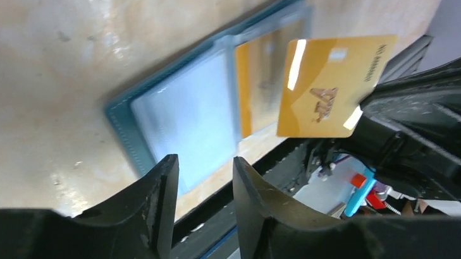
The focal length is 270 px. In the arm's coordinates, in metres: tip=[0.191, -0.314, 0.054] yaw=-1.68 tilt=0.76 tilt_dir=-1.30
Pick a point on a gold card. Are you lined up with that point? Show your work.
Gold card: pixel (334, 66)
Going straight down, the gripper lands at: (173, 140)
Gap right in the image ~ 0.081 m
Gap up in the image ~ 0.041 m
Image right, in the arm's axes = (cos(yaw), sin(yaw)) = (cos(-1.68), sin(-1.68)) = (-0.109, -0.994)
Image up, in the arm's axes = (-sin(yaw), cos(yaw)) = (0.994, -0.109)
Move = gap right * image right + gap up * image up = 0.081 * (-0.109, -0.994) + 0.041 * (0.994, -0.109) = (0.032, -0.085) m
New position = tip + move = (0.191, -0.314) + (0.032, -0.085) = (0.223, -0.399) m
Length of the move = sqrt(0.032**2 + (-0.085)**2) = 0.091 m
Lined up (within 0.02 m)? 0.091 >= 0.02, so no
